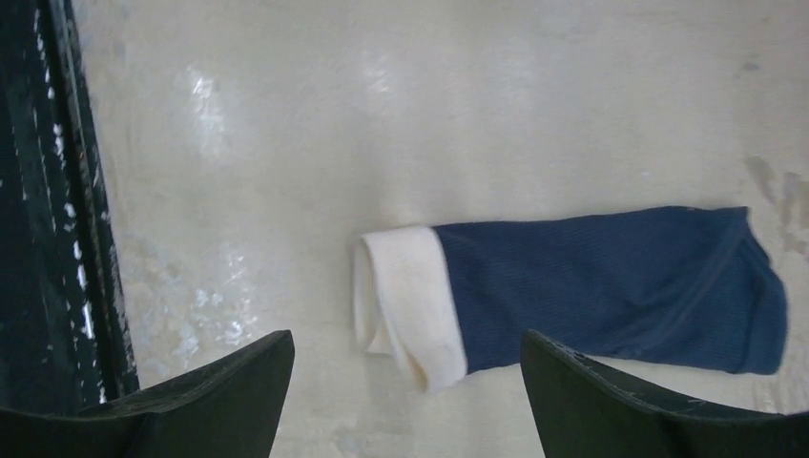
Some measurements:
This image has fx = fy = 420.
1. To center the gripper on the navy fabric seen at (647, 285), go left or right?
right
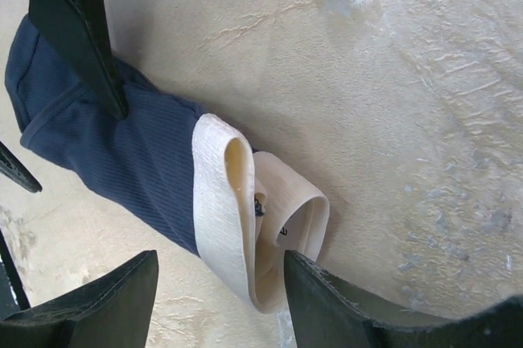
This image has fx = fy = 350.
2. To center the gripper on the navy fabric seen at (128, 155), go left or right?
left
